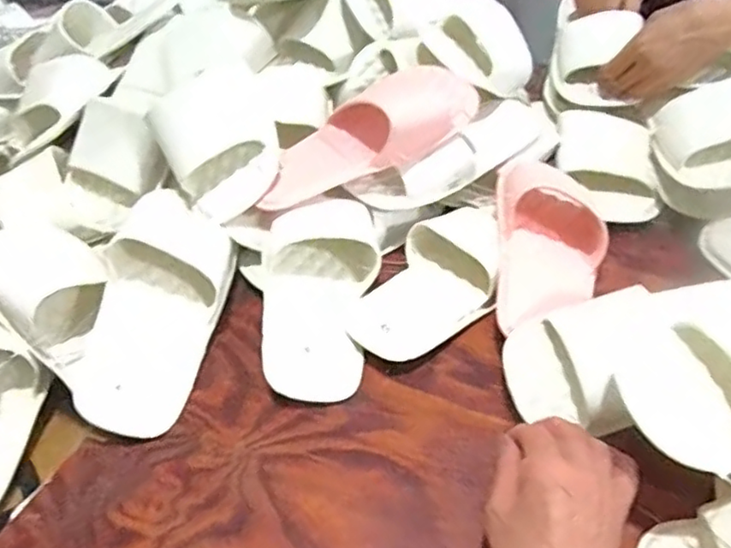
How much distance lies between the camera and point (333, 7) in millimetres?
719

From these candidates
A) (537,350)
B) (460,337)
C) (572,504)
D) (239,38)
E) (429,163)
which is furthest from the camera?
(239,38)

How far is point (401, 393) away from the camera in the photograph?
49.8 centimetres

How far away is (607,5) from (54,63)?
25.36 inches

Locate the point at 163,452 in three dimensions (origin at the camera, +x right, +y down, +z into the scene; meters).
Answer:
(-0.147, 0.130, 0.466)

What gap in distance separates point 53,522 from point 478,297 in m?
0.364

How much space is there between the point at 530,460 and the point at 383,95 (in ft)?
1.216

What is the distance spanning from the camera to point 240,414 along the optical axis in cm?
49.1

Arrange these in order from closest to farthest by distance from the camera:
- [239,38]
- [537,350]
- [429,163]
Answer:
[537,350]
[429,163]
[239,38]

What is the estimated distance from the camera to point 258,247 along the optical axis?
0.570m

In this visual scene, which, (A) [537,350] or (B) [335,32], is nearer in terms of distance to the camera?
(A) [537,350]

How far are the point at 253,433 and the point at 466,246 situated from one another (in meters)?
0.247

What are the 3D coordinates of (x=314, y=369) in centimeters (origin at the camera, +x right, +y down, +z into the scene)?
(-4.0, 7.5, 50.1)

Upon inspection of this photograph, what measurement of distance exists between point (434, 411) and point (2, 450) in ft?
1.127

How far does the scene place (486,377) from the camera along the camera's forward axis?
0.502m

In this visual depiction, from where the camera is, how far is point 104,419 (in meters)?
0.469

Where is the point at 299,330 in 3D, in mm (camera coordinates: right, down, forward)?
(-53, 45, 516)

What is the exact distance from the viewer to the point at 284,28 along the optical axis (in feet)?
2.481

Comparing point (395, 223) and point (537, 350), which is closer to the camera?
point (537, 350)

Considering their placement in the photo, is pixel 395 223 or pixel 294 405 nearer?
pixel 294 405

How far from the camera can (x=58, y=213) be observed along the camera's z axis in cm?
62.7

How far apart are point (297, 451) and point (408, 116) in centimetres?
30.9

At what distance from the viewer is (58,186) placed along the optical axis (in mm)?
659
